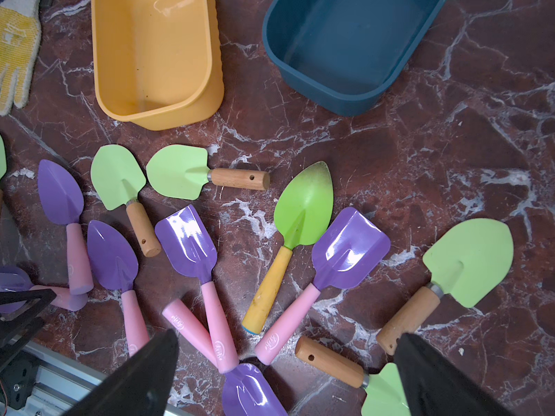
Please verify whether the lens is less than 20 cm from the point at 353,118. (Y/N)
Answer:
N
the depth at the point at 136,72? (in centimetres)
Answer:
Around 37.3 cm.
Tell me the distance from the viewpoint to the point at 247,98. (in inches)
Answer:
It's roughly 13.5 in from the lens.
